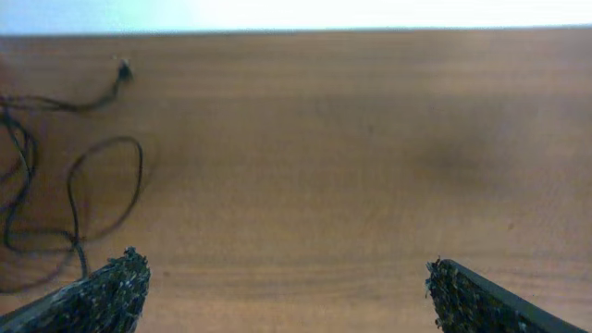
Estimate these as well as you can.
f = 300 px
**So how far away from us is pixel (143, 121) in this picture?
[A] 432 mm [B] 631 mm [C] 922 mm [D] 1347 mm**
[A]

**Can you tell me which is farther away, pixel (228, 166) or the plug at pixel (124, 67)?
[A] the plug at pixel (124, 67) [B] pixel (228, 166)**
[A]

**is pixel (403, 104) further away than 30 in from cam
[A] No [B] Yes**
[A]

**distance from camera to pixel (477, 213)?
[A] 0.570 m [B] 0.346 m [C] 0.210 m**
[B]

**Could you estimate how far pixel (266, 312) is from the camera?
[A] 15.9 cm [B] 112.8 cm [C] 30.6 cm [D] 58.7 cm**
[C]

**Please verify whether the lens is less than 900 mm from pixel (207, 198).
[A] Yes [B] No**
[A]

